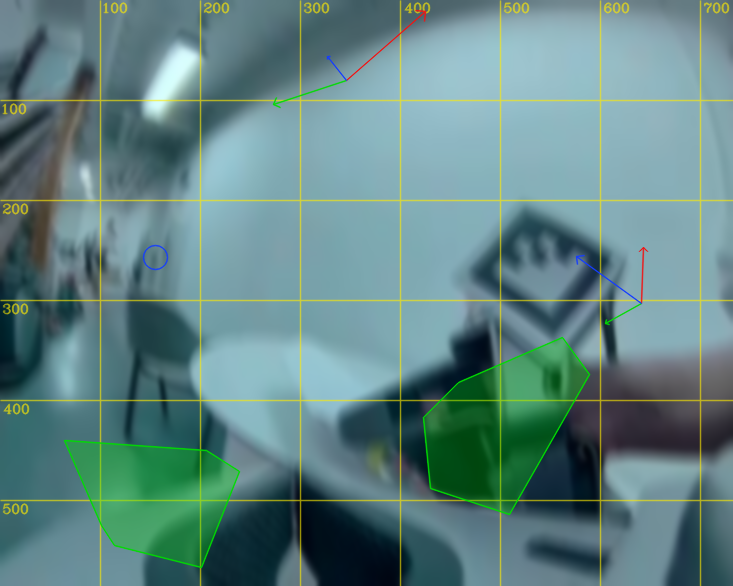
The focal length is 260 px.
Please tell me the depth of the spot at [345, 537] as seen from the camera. 62mm.
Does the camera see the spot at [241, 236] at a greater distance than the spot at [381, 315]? Yes.
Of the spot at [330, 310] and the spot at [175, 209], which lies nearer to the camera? The spot at [330, 310].
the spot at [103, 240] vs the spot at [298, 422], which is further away The spot at [103, 240].
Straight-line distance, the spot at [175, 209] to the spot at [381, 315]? 3229mm.
